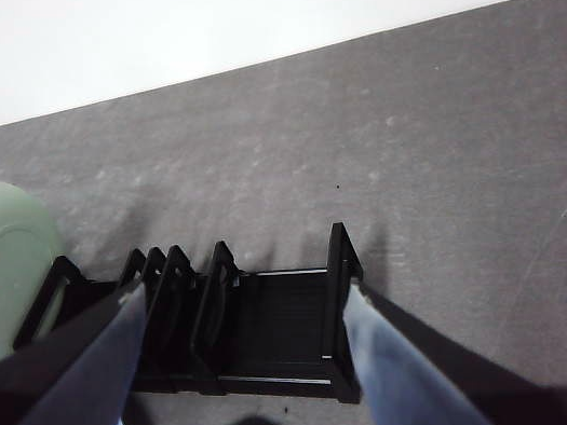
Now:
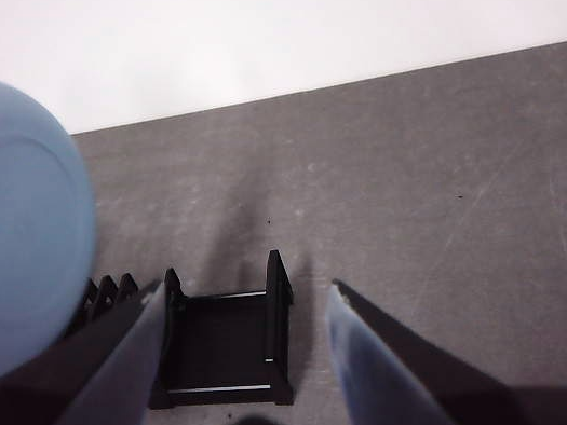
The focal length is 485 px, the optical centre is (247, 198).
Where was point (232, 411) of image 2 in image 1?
[289, 405]
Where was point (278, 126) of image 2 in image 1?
[352, 75]
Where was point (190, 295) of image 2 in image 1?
[247, 269]
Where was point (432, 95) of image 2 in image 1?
[547, 26]
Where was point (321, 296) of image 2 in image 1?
[397, 275]
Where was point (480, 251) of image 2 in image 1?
out of view
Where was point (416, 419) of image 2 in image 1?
on the gripper
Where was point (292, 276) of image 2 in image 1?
[362, 251]
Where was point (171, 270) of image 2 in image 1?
[221, 243]
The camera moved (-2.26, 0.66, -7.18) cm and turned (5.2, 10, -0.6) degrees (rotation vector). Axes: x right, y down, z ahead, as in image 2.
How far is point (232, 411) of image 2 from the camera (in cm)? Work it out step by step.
Match in image 1: (289, 405)
Lens distortion: small
Corrected for the turn = (289, 405) rotated by (-5.2, -10, 0.6) degrees = (202, 459)
Shift in y = 459 − 411 = 48 px
Pixels from centre = 459 − 198 = 261 px
Depth = (focal length × move down − pixels from centre × move ahead) ÷ shift = (485 × 0.66 − 261 × (-7.18)) ÷ 48 = (320.1 − (-1873.98)) ÷ 48 = 2194.08 ÷ 48 = 45.7 cm
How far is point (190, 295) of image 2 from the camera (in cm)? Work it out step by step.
Match in image 1: (247, 269)
Lens distortion: small
Corrected for the turn = (247, 269) rotated by (-5.2, -10, 0.6) degrees = (160, 316)
Shift in x = 160 − 190 = -30 px
Pixels from centre = 160 − 247 = -87 px
Depth = (focal length × move right − pixels from centre × move ahead) ÷ shift = (485 × (-2.26) − (-87) × (-7.18)) ÷ (-30) = (-1096.1 − 624.66) ÷ (-30) = -1720.76 ÷ (-30) = 57.4 cm
